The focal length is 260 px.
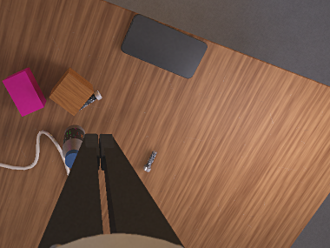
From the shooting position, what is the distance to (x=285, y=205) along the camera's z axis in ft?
2.422

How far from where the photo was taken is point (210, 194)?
66.3 centimetres

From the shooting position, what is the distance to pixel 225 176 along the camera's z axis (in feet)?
2.144

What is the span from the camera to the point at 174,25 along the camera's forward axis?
120.9 centimetres

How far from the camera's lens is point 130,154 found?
0.560 m

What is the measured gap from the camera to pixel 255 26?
1.336 meters

